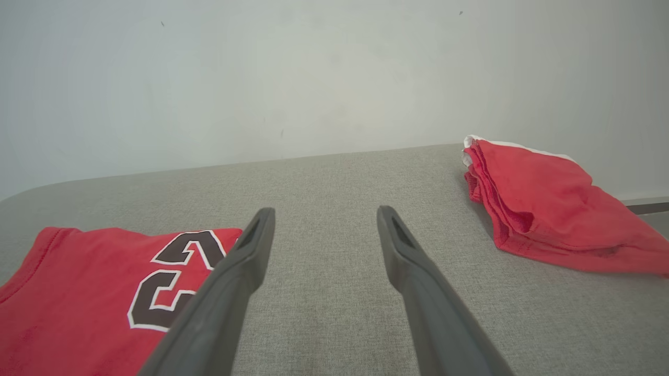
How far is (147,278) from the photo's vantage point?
0.622 feet

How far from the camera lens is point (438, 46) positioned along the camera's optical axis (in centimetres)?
48.8

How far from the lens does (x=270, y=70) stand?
1.689 ft

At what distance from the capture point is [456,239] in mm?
245

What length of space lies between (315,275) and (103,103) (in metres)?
0.656

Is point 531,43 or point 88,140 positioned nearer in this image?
point 531,43

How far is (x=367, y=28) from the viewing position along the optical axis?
474 mm

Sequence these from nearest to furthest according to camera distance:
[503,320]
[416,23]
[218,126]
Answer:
1. [503,320]
2. [416,23]
3. [218,126]

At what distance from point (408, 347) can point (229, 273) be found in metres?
0.151

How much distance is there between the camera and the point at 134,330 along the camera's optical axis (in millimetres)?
165

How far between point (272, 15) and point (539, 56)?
52.6cm

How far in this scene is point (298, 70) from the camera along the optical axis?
51.4 centimetres

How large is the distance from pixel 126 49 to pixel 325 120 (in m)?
0.419

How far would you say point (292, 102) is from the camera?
0.549 metres

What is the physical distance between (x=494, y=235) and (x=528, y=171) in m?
0.088

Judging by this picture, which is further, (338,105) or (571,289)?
(338,105)

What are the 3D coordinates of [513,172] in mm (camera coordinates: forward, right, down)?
(259, 184, -37)

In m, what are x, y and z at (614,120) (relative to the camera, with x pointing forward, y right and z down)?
(0.551, 0.643, -0.200)

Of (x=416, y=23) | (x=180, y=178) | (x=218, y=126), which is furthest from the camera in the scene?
(x=218, y=126)

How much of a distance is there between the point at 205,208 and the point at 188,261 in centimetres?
14.1

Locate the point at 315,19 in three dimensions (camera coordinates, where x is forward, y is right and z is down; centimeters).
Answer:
(46.8, -3.3, -35.0)

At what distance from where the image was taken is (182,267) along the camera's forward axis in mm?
196

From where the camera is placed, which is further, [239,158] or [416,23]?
[239,158]
